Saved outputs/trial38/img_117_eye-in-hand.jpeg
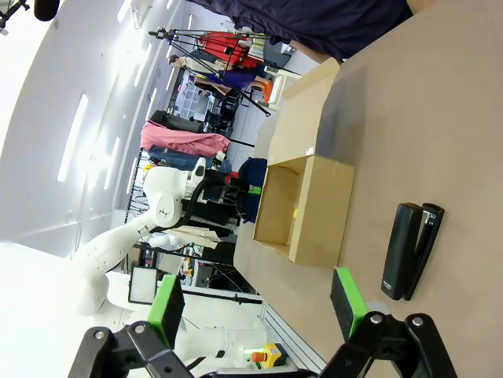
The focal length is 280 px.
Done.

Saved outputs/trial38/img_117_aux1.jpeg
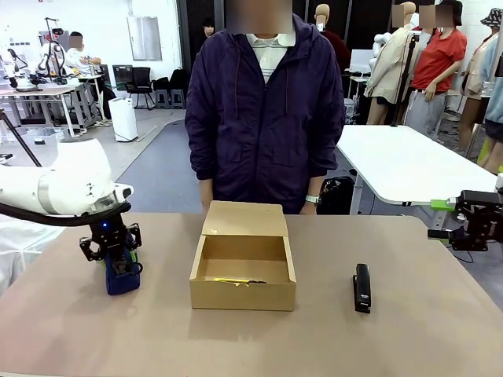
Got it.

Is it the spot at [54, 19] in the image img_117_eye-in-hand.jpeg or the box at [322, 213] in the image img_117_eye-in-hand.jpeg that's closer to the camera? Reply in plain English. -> The spot at [54, 19] in the image img_117_eye-in-hand.jpeg and the box at [322, 213] in the image img_117_eye-in-hand.jpeg differ in depth, and the closer of them is the box at [322, 213] in the image img_117_eye-in-hand.jpeg.
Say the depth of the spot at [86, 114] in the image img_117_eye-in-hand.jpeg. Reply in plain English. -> The z-distance from the camera to the spot at [86, 114] in the image img_117_eye-in-hand.jpeg is 3.26 metres.
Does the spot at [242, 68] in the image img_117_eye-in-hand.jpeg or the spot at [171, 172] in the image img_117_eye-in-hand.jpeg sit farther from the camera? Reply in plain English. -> Of the pair the spot at [242, 68] in the image img_117_eye-in-hand.jpeg and the spot at [171, 172] in the image img_117_eye-in-hand.jpeg, the one farther out is the spot at [242, 68] in the image img_117_eye-in-hand.jpeg.
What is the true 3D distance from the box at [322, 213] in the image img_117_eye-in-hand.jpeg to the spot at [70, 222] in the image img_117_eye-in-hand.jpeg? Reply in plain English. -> The Euclidean distance from the box at [322, 213] in the image img_117_eye-in-hand.jpeg to the spot at [70, 222] in the image img_117_eye-in-hand.jpeg measures 4.11 metres.
